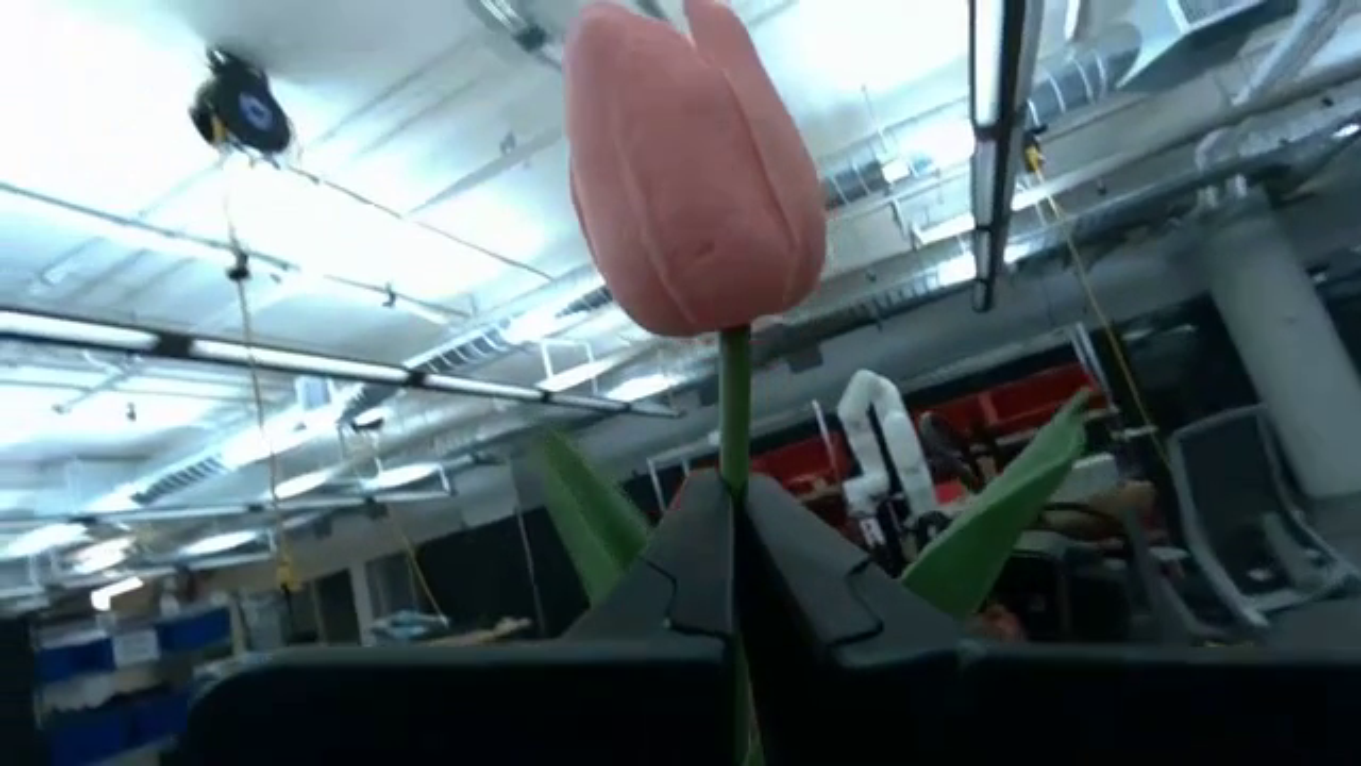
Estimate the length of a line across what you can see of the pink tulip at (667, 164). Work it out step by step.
Real size ≈ 3.2 cm
Opposite edges: (572, 183), (800, 139)
Size in pixels = √((800 - 572)² + (183 - 139)²) = 232 px
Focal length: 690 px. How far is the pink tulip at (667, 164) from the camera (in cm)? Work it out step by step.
Distance from the camera = focal length × real size / size in pixels = 690 × 3.2 / 232 = 9.5 cm
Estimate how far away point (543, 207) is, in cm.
368.6
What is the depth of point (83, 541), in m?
4.67
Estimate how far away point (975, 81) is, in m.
2.14
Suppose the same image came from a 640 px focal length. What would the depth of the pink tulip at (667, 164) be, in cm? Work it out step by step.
Distance from the camera = focal length × real size / size in pixels = 640 × 3.2 / 232 = 8.8 cm
